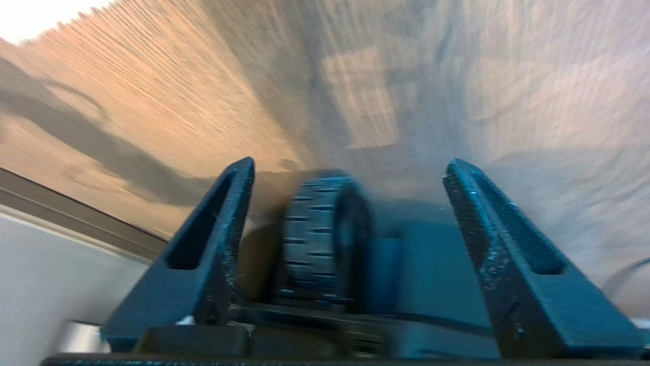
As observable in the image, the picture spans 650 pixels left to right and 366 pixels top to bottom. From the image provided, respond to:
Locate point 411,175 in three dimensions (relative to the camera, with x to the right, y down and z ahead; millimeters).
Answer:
(101, -12, 390)

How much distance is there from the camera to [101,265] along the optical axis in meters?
0.757

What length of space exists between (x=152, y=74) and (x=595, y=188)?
0.463 m

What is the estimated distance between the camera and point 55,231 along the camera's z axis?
67.2 cm

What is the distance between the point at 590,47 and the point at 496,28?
0.062m

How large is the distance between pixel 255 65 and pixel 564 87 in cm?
24.2

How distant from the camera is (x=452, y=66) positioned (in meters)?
0.243

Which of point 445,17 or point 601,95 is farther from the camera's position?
point 601,95

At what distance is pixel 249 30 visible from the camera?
0.246 metres

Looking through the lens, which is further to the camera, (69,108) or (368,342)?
(69,108)

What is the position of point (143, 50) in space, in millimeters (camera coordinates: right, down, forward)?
(-161, -119, 284)

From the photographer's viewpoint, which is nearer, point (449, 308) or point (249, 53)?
point (249, 53)

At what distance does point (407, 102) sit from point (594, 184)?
22.5 cm

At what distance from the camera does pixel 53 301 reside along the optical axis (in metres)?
0.669

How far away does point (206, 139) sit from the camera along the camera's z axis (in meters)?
0.403

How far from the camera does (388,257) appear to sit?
15.31 inches

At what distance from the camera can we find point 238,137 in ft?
1.261

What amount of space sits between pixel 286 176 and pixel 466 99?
0.259 m

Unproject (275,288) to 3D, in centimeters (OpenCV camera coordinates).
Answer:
(-5.5, 11.2, 35.4)

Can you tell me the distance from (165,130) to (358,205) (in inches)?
10.04

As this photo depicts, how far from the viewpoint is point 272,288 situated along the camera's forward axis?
0.360 meters

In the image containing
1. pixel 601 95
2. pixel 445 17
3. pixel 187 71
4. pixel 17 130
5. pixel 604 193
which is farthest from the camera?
pixel 17 130

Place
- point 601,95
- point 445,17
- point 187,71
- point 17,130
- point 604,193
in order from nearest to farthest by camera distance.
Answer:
point 445,17 < point 601,95 < point 187,71 < point 604,193 < point 17,130
